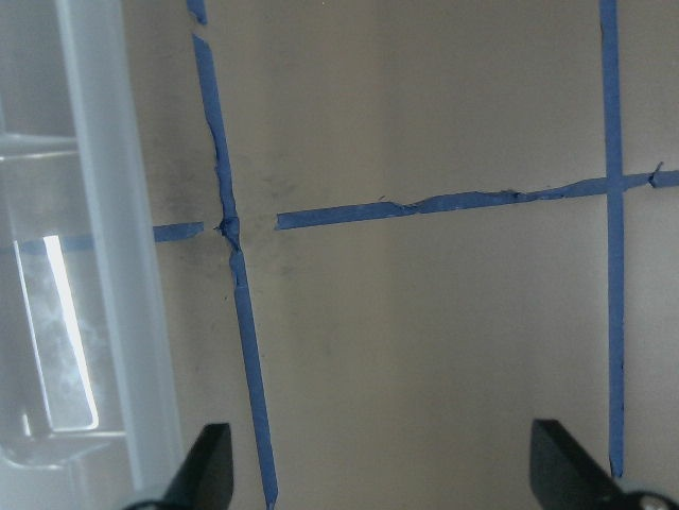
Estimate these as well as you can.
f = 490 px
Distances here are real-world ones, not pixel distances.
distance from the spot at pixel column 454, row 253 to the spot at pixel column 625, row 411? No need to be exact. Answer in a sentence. Measured point to point, the spot at pixel column 454, row 253 and the spot at pixel column 625, row 411 are 160 millimeters apart.
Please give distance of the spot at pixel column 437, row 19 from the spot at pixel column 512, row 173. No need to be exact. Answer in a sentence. The distance separating the spot at pixel column 437, row 19 and the spot at pixel column 512, row 173 is roughly 100 millimeters.
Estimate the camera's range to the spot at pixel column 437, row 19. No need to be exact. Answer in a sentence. In this image, the depth of the spot at pixel column 437, row 19 is roughly 282 millimeters.
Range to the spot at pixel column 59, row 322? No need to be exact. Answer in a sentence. Seen from the camera, the spot at pixel column 59, row 322 lies at a depth of 316 millimeters.
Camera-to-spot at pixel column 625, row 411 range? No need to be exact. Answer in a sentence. The image puts the spot at pixel column 625, row 411 at a depth of 326 millimeters.
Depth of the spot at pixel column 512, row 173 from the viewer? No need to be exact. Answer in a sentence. Looking through the camera, the spot at pixel column 512, row 173 is about 298 millimeters away.
